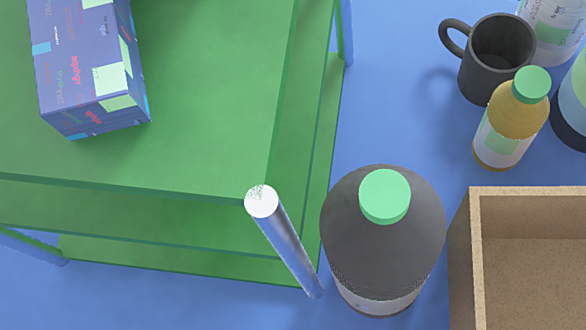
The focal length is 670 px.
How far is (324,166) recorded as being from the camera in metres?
0.707

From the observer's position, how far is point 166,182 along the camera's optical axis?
0.358 meters

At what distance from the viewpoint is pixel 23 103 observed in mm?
382

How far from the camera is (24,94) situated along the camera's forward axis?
0.384 m

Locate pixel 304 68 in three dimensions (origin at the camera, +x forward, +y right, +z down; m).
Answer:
(0.557, 0.010, -0.080)

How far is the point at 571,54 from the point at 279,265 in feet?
1.273

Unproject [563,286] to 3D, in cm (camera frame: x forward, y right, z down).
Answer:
(65.6, 26.8, 12.1)

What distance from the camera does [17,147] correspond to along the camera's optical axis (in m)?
0.374

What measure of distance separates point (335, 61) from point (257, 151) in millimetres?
405

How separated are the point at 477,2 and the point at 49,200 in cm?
50.9

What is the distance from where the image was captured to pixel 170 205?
53.3cm

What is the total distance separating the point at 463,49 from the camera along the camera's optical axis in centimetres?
75.0

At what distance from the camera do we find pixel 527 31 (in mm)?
659

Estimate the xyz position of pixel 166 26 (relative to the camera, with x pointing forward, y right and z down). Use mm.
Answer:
(387, -72, -79)

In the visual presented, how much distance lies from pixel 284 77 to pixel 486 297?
15.33 inches

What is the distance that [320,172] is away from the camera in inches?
27.76
